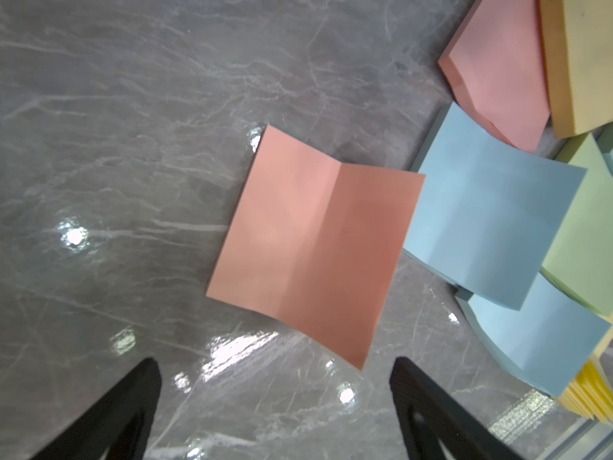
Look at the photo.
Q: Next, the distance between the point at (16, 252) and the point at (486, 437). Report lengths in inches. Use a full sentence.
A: In the real scene, the point at (16, 252) and the point at (486, 437) are separated by 6.4 inches, point to point.
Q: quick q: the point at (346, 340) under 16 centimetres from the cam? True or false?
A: true
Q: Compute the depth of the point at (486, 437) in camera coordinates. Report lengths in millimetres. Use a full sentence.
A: The point at (486, 437) lies at roughly 68 millimetres from the camera.
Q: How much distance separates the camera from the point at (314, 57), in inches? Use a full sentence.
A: The camera sees the point at (314, 57) at a depth of 4.9 inches.
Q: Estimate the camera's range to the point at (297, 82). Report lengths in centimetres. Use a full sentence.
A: Measured from the camera, the point at (297, 82) is 12.2 centimetres away.
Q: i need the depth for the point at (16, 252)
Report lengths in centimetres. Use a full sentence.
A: From the lens, the point at (16, 252) is about 8.9 centimetres away.
